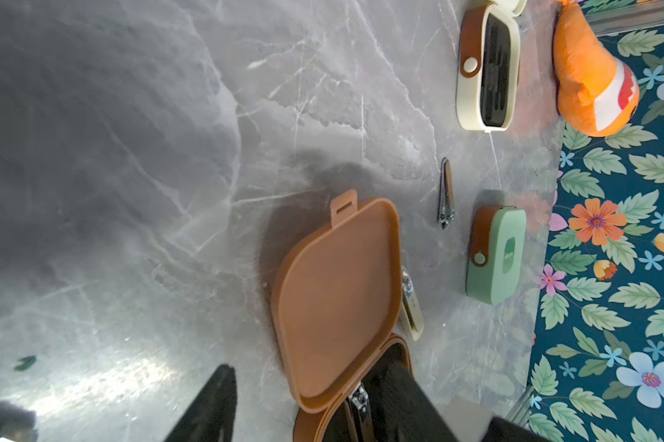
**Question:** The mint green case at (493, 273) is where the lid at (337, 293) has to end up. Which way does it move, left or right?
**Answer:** right

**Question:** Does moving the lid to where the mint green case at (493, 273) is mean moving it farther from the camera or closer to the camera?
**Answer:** farther

